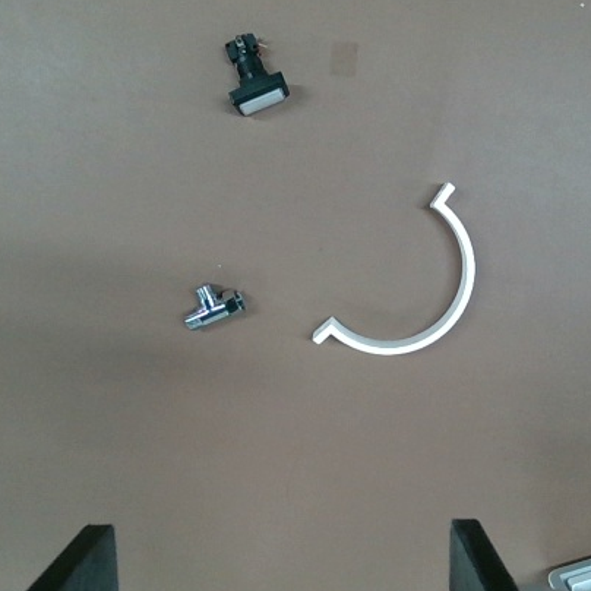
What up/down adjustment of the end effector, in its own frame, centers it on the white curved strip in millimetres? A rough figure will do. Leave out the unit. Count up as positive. 20
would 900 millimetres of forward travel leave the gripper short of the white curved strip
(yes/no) No
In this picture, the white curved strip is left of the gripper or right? right
